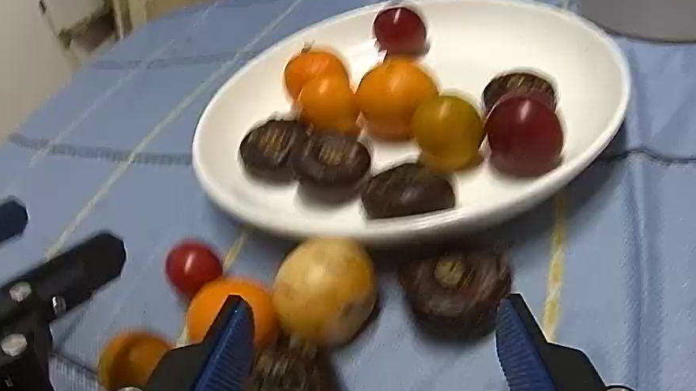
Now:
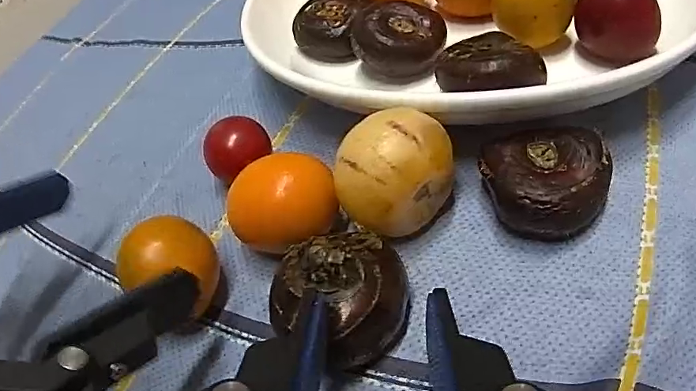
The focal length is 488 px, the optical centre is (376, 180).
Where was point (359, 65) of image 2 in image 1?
[296, 190]
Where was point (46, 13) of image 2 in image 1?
[12, 108]
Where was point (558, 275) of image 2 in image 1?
[467, 371]
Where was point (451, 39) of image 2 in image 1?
[374, 166]
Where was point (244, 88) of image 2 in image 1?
[199, 207]
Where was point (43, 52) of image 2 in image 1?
[11, 155]
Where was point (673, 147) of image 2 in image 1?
[577, 246]
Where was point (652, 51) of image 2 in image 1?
[557, 162]
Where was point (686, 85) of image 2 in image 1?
[594, 185]
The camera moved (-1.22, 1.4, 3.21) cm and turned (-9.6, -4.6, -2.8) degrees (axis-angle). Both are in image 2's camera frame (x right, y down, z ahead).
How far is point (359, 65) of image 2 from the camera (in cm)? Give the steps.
Match in image 1: (296, 190)
Lens distortion: small
Corrected for the turn = (296, 190) rotated by (9.6, 4.6, 2.8) degrees = (337, 105)
Parallax in y = 105 - 65 = 40 px
Pixels from centre = 105 - 180 = -75 px
Depth = (focal length * move down - pixels from centre * move ahead) / parallax = (488 * 1.4 - (-75) * 3.21) / 40 = (683.2 - (-240.75)) / 40 = 923.95 / 40 = 23.1 cm
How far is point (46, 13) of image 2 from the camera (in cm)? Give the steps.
Match in image 1: (12, 108)
Lens distortion: too large to triangulate
Depth ~ 109.7 cm
